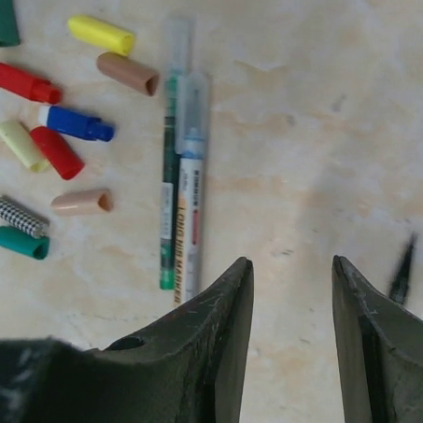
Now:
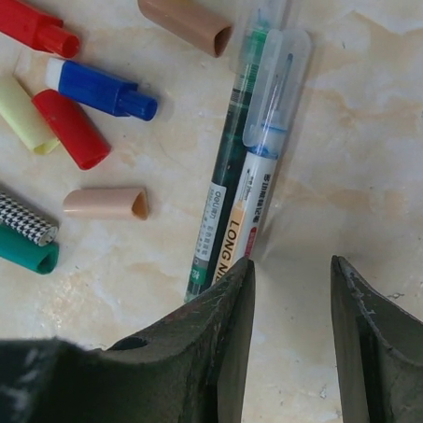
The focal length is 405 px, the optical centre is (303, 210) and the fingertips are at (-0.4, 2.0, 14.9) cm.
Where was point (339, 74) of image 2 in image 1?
[231, 100]
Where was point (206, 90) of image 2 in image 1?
[146, 118]
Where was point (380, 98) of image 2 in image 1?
[259, 114]
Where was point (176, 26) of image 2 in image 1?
[122, 78]
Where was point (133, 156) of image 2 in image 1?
[99, 168]
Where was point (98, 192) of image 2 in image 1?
[75, 195]
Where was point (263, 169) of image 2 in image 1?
[193, 167]
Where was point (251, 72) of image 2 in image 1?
[172, 103]
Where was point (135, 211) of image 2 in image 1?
[102, 207]
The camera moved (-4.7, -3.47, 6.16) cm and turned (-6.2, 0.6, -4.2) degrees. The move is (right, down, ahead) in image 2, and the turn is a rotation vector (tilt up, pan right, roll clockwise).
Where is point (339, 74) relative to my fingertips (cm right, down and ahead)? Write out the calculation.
Match in image 1: (231, 100)
Lens distortion: small
Without the rotation = (231, 100) rotated by (6.2, -0.6, 4.2) degrees = (234, 46)
Parallax in x = 234 − 339 = -105 px
Pixels from centre = 234 − 303 = -69 px
Depth = (focal length × move right − pixels from centre × move ahead) / parallax = (405 × (-4.7) − (-69) × 6.16) / (-105) = (-1903.5 − (-425.04)) / (-105) = -1478.46 / (-105) = 14.1 cm
Right of the camera = (x − centre x) × depth / focal length = (339 − 303) × 14.1 / 405 = 1.3 cm
Down from the camera = (y − centre y) × depth / focal length = (74 − 210) × 14.1 / 405 = -4.7 cm
Offset = (right, down, depth) − fingertips = (1.3, -4.7, 14.1) − (-0.4, 2.0, 14.9) = (1.7, -6.7, -0.8) cm
Would the fingertips close on that exact spot? no
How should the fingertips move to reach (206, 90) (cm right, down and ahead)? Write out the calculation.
Match in image 1: (146, 118)
Lens distortion: small
Without the rotation = (146, 118) rotated by (6.2, -0.6, 4.2) degrees = (145, 58)
Parallax in x = 145 − 206 = -61 px
Pixels from centre = 145 − 303 = -158 px
Depth = (focal length × move right − pixels from centre × move ahead) / parallax = (405 × (-4.7) − (-158) × 6.16) / (-61) = (-1903.5 − (-973.28)) / (-61) = -930.22 / (-61) = 15.2 cm
Right of the camera = (x − centre x) × depth / focal length = (206 − 303) × 15.2 / 405 = -3.6 cm
Down from the camera = (y − centre y) × depth / focal length = (90 − 210) × 15.2 / 405 = -4.5 cm
Offset = (right, down, depth) − fingertips = (-3.6, -4.5, 15.2) − (-0.4, 2.0, 14.9) = (-3.2, -6.5, 0.3) cm
Would the fingertips close on that exact spot? no
